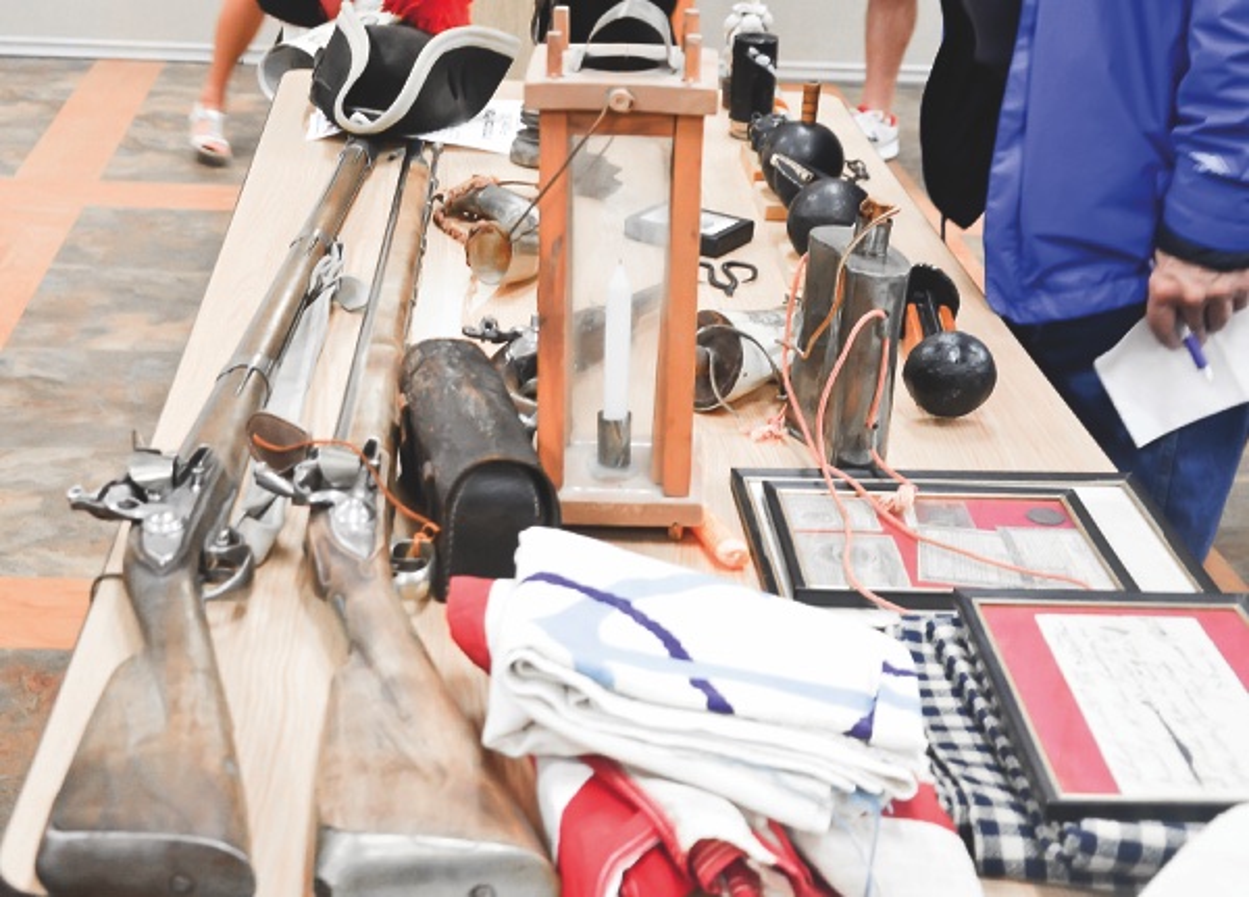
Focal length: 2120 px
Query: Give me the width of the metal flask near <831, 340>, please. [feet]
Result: about 0.3 ft
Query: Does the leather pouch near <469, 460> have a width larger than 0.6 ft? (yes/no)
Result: no
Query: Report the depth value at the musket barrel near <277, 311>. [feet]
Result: about 7.2 ft
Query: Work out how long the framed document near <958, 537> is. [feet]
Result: about 1.4 ft
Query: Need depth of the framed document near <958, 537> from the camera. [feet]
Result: about 6.4 ft
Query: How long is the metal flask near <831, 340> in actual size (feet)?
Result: about 0.8 ft
